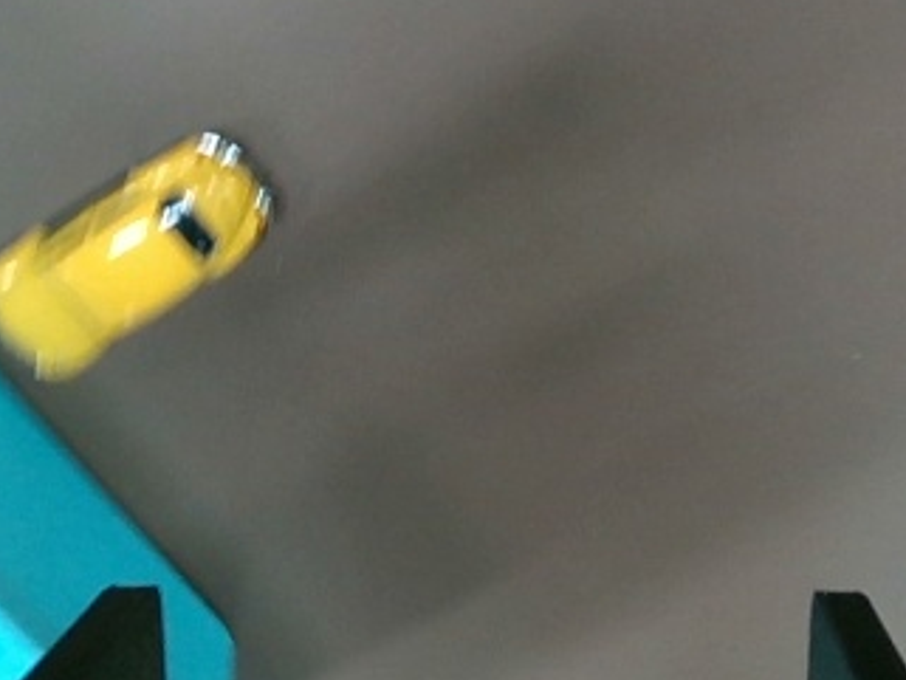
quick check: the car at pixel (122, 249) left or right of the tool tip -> Left.
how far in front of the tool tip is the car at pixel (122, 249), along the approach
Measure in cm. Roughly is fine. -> 21 centimeters.
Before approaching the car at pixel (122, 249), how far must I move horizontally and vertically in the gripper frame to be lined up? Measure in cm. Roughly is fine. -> 14 centimeters left and 3 centimeters up.
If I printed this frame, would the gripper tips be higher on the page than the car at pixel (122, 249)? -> No.
